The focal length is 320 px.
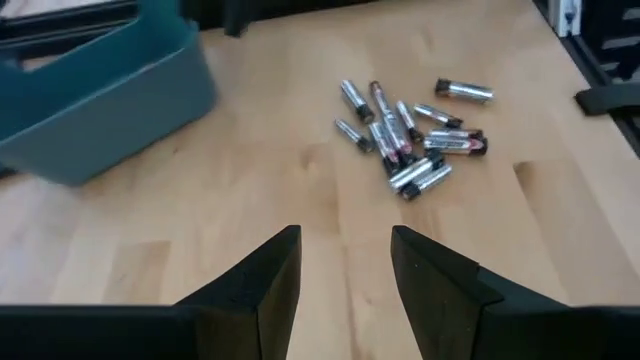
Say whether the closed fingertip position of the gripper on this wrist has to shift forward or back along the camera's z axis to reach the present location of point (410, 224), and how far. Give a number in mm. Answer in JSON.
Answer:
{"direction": "forward", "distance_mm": 136}

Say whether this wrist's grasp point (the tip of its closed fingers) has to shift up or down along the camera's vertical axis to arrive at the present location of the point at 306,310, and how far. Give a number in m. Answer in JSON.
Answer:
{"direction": "down", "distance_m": 0.070}

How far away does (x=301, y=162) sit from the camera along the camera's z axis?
28.8 cm

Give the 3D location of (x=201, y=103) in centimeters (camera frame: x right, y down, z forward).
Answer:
(-12.0, -7.9, 31.9)

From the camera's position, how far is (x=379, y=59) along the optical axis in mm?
341

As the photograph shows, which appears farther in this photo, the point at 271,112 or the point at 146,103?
the point at 271,112

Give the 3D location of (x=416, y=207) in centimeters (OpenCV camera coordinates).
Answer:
(7.3, 1.9, 25.2)

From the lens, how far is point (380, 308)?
219mm

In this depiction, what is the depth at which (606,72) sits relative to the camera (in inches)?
11.54

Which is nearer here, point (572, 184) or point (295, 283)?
point (295, 283)

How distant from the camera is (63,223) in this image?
29.2cm

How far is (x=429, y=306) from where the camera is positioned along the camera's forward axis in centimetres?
7.9

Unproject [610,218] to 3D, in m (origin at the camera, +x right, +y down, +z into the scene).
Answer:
(0.204, 0.025, 0.227)

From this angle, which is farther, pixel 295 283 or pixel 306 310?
pixel 306 310

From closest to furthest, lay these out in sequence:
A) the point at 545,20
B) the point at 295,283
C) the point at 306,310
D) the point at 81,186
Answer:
the point at 295,283
the point at 306,310
the point at 81,186
the point at 545,20

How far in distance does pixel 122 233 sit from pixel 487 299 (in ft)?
0.981

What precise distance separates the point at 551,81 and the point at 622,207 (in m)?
0.129

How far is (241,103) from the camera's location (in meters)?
0.336

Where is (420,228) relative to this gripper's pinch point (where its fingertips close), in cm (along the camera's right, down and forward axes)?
(6.3, 1.5, 13.4)

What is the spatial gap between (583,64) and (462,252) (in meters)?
0.226

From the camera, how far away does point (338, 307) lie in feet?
0.732

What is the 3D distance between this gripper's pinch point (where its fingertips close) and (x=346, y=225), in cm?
14.4

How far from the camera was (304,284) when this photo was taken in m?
0.234

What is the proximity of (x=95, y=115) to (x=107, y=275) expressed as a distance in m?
0.130

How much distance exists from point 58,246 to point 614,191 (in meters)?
0.451

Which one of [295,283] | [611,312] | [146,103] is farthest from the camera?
[146,103]
